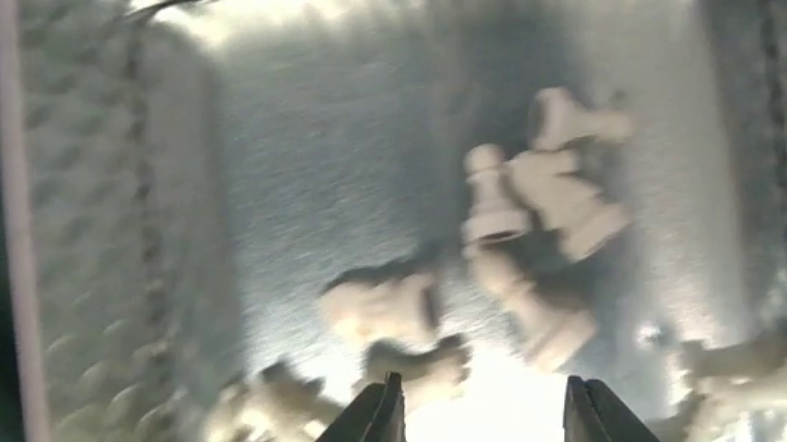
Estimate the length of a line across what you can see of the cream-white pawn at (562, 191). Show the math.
Real size ≈ 3.0 cm
Endpoints: (533, 152), (602, 244)
Apparent size = √((602 − 533)² + (244 − 152)²) = 115 px
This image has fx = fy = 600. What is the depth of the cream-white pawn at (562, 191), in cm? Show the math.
Depth = focal length × real size / apparent size = 600 × 3.0 / 115 = 15.7 cm
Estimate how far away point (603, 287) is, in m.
0.157
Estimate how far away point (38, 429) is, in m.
0.121
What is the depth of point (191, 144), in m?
0.165
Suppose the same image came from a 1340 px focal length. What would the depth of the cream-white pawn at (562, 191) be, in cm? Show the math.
Depth = focal length × real size / apparent size = 1340 × 3.0 / 115 = 35.0 cm
